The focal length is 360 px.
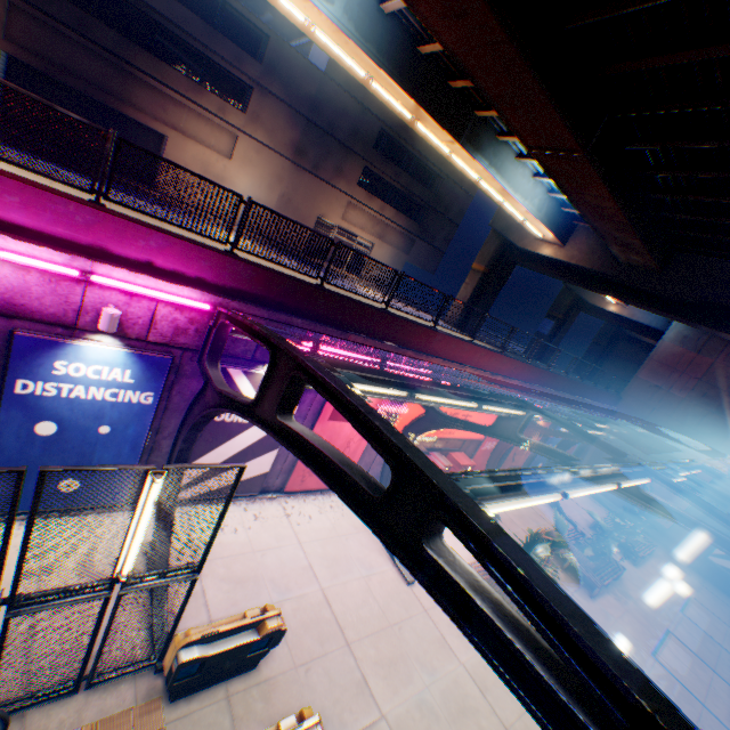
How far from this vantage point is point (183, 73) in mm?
22250

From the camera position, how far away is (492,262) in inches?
1055

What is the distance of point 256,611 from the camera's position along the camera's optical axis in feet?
24.0

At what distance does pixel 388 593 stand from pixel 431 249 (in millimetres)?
33507

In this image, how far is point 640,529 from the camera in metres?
20.7

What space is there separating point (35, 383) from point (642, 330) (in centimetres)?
3902

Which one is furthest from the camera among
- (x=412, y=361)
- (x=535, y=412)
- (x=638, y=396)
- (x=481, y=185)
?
(x=638, y=396)

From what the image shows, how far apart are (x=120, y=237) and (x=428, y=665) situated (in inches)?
477

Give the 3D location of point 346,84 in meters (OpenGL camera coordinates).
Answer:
(-1.35, 20.15, -26.27)

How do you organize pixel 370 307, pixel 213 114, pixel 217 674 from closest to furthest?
pixel 217 674 → pixel 370 307 → pixel 213 114

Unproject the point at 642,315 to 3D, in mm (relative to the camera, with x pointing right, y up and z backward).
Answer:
(23125, 4131, -30391)

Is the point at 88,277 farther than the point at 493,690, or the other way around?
the point at 493,690

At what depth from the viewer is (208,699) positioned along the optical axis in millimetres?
6844

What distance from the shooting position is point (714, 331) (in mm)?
17953

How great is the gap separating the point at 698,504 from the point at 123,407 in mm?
11949

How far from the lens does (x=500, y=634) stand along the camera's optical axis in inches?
94.0

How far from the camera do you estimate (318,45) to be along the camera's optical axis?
12.5m

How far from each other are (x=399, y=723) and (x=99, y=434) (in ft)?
30.0

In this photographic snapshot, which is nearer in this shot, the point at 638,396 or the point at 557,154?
the point at 557,154

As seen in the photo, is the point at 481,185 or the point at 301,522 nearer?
the point at 301,522

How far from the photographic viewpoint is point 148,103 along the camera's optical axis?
21.5 m

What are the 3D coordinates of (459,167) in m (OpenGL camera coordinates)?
(4.52, 9.51, -17.53)

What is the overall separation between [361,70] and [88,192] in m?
10.5
